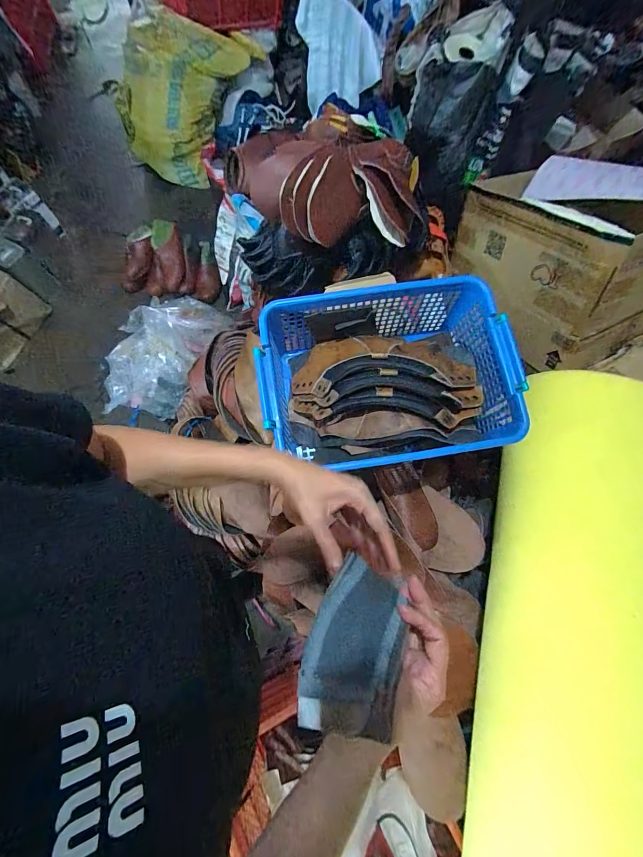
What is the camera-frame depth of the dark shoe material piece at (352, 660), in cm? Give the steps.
Edge pixels: (349, 554), (323, 736)
True span parallel to the image plane ≈ 16.0 cm
Span in the image = √((349 - 323)² + (736 - 554)²) = 184 px
Focal length ≈ 360 px
Distance from the camera = focal length × true span / span in the image = 360 × 16.0 / 184 = 31.3 cm
